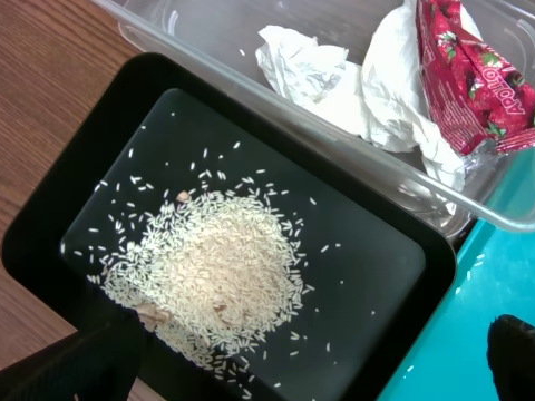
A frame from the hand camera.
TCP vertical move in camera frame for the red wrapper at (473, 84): up
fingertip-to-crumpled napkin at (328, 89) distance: 17.1cm
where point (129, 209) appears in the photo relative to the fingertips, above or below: above
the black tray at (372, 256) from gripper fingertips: 17.5cm
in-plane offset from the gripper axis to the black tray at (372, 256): right by 4.0cm; down by 8.1cm
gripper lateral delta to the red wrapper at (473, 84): right by 9.0cm
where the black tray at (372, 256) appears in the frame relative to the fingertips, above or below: above
